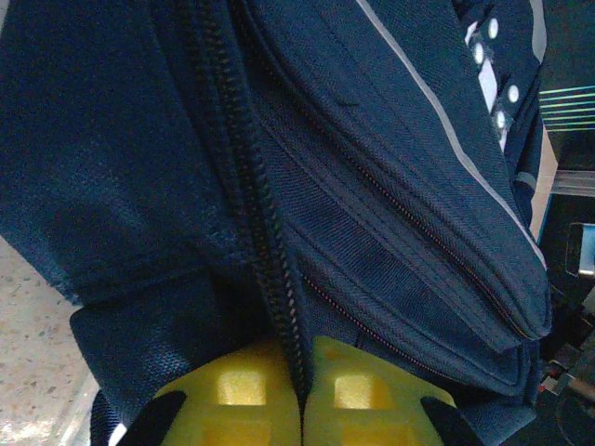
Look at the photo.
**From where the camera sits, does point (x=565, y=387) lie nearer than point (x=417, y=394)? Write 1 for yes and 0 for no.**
0

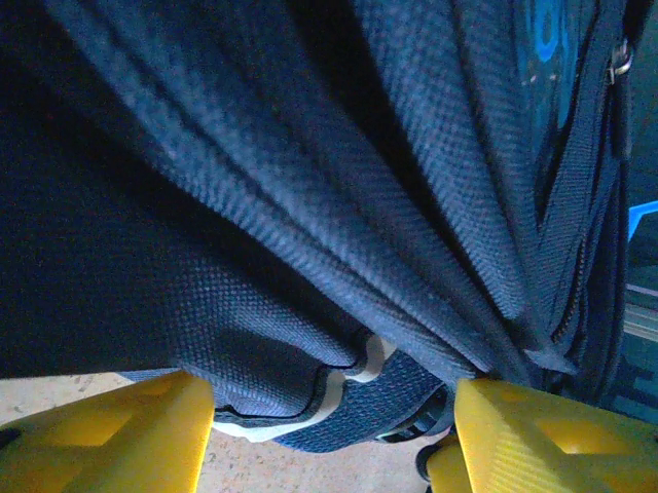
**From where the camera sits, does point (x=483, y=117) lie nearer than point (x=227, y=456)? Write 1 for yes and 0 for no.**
1

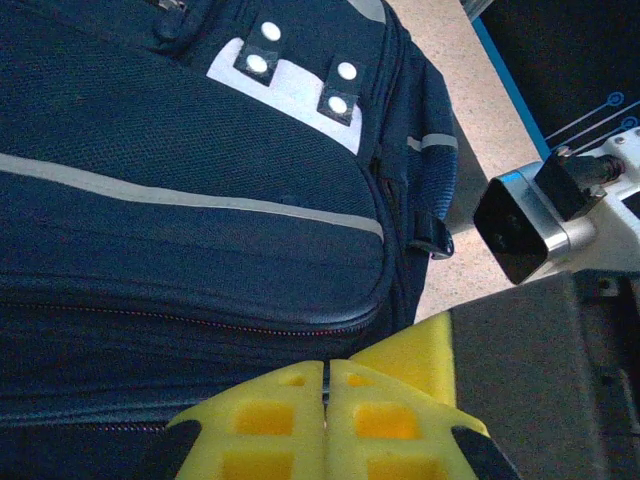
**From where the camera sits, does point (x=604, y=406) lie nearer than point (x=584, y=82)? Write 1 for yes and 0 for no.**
1

